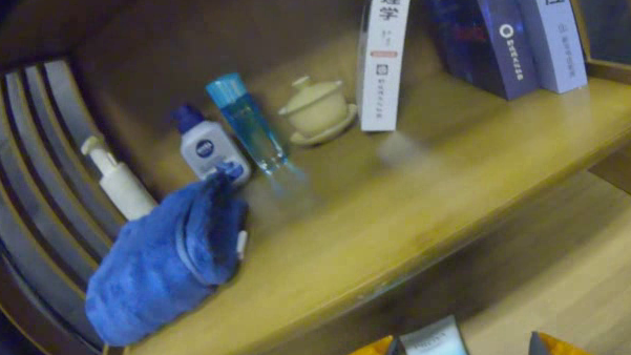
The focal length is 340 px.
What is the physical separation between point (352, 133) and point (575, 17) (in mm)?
264

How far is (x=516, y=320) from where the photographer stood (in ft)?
0.63

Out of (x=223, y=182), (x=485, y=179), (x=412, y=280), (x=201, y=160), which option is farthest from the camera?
(x=201, y=160)

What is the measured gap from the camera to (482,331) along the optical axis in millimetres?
200

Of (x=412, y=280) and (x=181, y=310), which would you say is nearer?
(x=181, y=310)

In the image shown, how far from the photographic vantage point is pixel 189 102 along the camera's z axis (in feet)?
1.47

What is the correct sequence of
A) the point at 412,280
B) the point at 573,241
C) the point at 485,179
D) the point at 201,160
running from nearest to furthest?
the point at 485,179, the point at 573,241, the point at 412,280, the point at 201,160

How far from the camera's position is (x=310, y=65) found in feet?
1.47

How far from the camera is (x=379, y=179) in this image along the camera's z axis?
0.25 metres

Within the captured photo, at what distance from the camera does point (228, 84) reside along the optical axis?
36.8cm

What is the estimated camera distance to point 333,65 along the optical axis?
0.45 metres

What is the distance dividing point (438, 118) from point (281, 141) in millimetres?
224

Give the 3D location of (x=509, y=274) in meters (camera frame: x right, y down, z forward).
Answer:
(0.149, 0.089, 0.228)

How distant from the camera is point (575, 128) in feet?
0.59

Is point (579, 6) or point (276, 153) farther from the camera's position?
point (276, 153)

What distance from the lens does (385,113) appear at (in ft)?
1.04

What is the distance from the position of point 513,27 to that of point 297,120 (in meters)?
0.24

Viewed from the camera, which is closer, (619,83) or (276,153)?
(619,83)

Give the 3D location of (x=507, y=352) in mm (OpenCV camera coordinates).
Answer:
(118, 137, 175)

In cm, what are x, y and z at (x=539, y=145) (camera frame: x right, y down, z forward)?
(14.0, -2.7, 18.5)

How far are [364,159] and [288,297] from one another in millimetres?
158

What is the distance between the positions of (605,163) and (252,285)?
0.33m

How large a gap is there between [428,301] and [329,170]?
0.524 ft
